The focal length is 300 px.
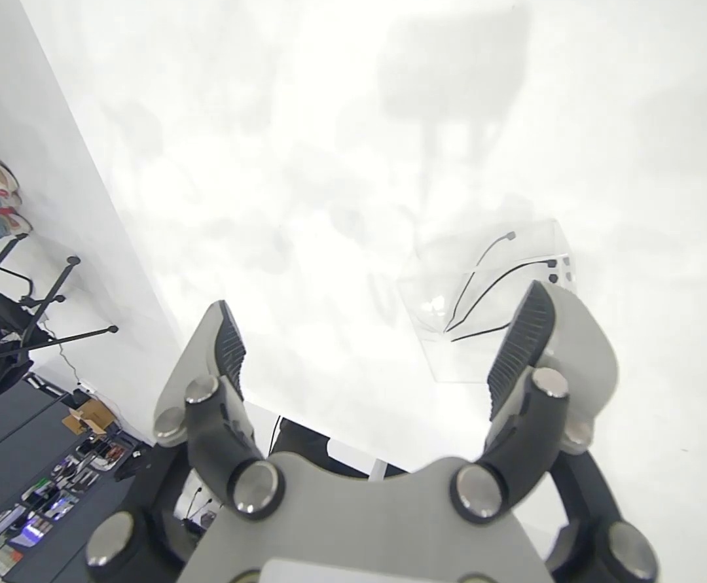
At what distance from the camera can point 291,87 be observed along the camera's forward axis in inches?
6.94

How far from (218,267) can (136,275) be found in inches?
71.47

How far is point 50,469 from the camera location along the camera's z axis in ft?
11.64

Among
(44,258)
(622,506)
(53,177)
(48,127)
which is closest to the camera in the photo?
(622,506)

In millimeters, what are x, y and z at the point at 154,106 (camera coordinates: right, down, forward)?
(-149, -140, 225)

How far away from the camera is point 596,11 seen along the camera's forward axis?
10.9 centimetres

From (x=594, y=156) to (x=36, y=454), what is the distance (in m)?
5.21

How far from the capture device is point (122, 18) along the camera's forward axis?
19.6cm

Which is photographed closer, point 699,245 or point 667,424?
point 699,245

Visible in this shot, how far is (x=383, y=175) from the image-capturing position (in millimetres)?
184

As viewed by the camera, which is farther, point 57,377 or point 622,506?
point 57,377

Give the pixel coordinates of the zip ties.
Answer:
(495,278)

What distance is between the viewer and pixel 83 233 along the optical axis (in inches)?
67.39

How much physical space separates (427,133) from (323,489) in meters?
0.17

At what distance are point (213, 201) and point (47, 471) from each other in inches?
198.44

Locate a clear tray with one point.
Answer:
[450, 264]

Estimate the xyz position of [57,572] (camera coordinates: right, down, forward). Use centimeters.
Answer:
(-322.3, 306.5, 345.7)

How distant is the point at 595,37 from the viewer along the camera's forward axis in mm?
113

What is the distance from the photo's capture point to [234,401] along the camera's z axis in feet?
0.28
